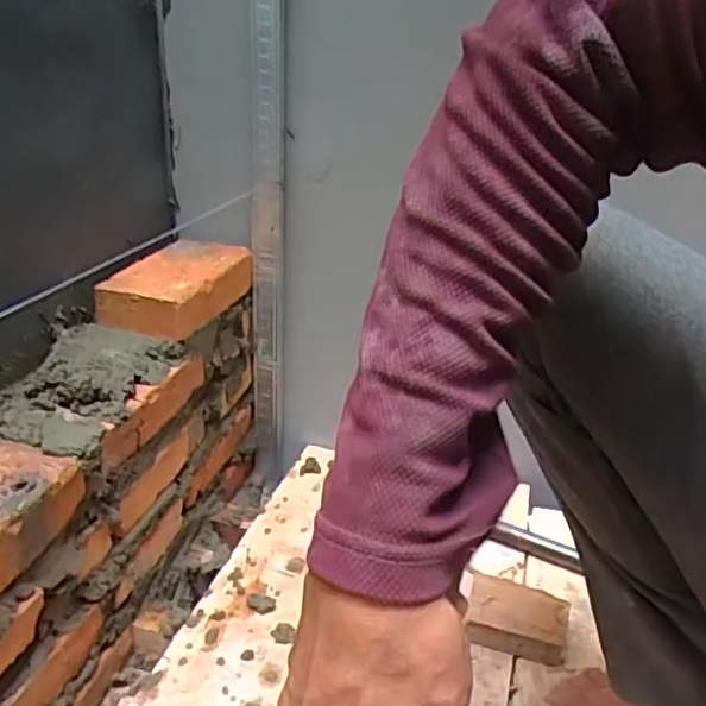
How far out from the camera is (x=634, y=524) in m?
0.421

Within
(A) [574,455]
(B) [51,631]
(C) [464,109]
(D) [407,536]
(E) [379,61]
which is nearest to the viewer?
(D) [407,536]

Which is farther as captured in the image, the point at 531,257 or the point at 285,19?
the point at 285,19

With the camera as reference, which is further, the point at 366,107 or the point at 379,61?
the point at 366,107

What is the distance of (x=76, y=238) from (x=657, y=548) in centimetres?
57.4

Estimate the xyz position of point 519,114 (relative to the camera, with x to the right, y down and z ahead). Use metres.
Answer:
(0.062, -0.089, 0.259)

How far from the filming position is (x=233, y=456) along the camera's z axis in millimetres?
864

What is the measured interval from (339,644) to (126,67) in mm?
668

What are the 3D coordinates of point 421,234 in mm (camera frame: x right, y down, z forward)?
(27, -46, 271)

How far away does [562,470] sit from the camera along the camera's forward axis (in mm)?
425

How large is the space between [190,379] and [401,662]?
19.37 inches

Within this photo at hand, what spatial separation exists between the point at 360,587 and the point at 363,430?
0.057 metres

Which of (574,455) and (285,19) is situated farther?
(285,19)

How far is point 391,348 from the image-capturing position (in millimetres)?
268

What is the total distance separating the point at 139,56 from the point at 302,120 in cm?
18.2

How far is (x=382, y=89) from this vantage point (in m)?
0.705

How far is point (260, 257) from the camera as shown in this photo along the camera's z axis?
793mm

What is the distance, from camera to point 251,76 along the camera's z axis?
2.331ft

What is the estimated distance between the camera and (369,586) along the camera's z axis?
0.247 meters

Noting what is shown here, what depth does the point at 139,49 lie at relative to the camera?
0.726 m

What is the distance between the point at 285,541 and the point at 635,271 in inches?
19.39

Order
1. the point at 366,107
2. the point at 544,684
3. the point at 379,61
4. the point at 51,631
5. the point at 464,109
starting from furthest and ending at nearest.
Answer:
the point at 366,107 > the point at 379,61 > the point at 544,684 > the point at 51,631 > the point at 464,109

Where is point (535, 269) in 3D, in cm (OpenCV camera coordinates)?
(7.1, -3.3, 27.0)
